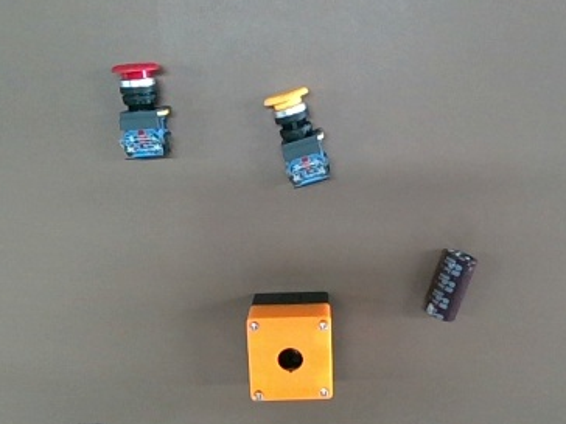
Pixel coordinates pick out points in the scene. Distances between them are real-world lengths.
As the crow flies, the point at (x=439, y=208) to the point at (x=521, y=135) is 9.8 cm.
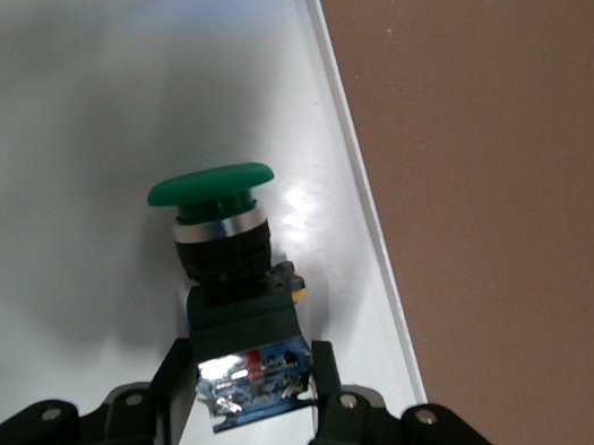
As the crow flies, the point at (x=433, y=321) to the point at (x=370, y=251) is 9.2 cm.
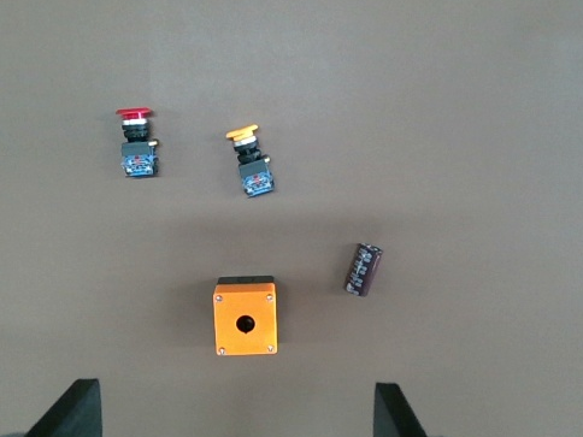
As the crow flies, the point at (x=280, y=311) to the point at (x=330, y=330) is 7.3 cm.
